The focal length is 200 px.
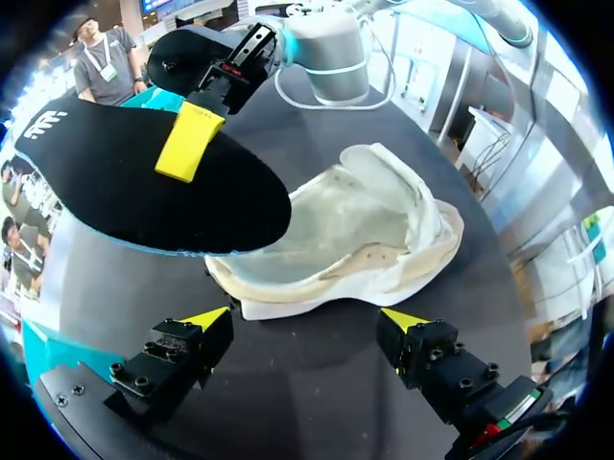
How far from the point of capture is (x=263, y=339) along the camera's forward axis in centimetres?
19.2

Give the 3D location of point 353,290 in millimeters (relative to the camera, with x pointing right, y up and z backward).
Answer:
(41, -48, -166)

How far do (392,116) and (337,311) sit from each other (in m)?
0.485

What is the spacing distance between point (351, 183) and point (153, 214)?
0.465ft

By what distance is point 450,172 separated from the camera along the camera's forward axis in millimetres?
322

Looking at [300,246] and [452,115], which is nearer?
[300,246]

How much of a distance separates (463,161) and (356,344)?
126.6cm

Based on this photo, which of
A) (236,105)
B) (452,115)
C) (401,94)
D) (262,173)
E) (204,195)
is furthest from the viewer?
(401,94)

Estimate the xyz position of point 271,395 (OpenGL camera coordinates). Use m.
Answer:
(-0.035, -0.167, -0.160)

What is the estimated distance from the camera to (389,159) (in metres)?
0.095

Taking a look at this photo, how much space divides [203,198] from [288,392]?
0.197 meters

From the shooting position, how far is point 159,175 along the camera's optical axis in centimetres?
7.8

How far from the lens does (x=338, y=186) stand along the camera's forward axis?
16.4 centimetres

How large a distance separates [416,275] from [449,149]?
200.0 centimetres

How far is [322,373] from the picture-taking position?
173mm

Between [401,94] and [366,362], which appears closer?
[366,362]

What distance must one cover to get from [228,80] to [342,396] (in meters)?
0.293

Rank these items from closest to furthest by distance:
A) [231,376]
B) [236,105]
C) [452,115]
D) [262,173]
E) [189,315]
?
[262,173]
[236,105]
[231,376]
[189,315]
[452,115]

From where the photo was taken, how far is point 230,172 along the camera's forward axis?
0.106m

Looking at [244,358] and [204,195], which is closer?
[204,195]

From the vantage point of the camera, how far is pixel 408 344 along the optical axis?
0.223ft

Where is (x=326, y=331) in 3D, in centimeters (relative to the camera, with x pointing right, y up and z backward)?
(2.3, -10.2, -19.6)

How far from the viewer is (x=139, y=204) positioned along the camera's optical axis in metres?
0.068
